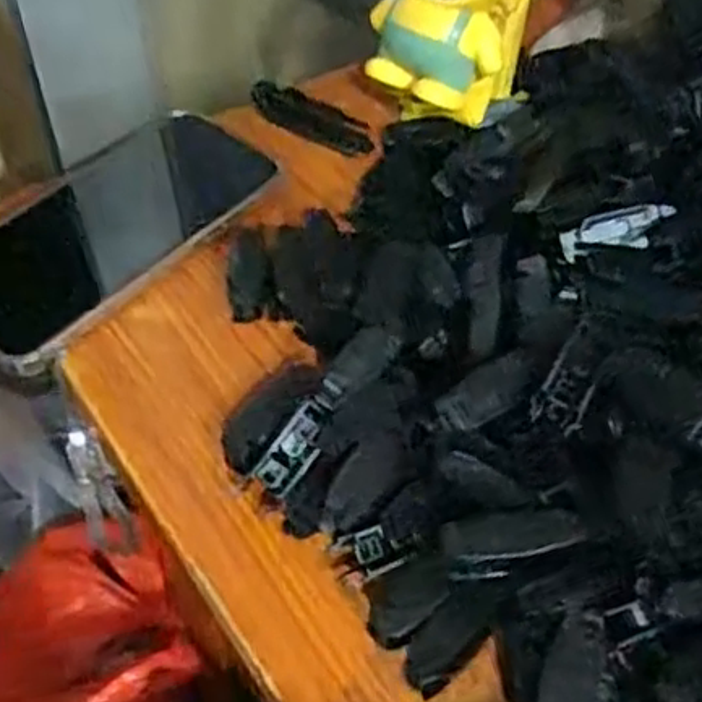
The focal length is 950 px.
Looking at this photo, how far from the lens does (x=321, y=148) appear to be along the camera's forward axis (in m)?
0.516

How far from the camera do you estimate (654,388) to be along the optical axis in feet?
1.106

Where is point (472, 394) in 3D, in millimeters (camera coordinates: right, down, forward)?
(46, 16, 361)

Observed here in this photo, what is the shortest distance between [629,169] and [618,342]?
0.098 m

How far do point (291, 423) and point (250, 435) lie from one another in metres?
0.021

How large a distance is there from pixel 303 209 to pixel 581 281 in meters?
0.159

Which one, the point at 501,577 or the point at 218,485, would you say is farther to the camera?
the point at 218,485

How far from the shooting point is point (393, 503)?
0.354m

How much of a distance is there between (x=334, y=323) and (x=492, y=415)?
10.6 cm

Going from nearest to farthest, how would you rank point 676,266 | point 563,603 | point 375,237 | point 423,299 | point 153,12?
point 563,603 → point 676,266 → point 423,299 → point 375,237 → point 153,12

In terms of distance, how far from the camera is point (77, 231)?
0.493 m

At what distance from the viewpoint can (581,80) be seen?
48.6 centimetres

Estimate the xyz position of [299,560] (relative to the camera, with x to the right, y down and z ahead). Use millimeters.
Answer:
(-19, 78, 366)

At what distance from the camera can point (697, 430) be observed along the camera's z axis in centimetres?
33.0

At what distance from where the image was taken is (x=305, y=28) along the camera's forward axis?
1.029 metres

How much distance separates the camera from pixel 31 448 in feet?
3.230

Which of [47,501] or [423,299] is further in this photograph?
[47,501]

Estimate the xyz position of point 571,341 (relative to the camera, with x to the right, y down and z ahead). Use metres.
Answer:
(0.082, -0.004, 0.353)

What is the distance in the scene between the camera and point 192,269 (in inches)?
17.86

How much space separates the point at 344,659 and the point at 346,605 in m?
0.018

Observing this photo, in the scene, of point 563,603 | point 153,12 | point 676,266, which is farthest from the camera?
point 153,12

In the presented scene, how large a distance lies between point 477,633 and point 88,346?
21.1cm

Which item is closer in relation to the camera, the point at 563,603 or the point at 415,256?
the point at 563,603
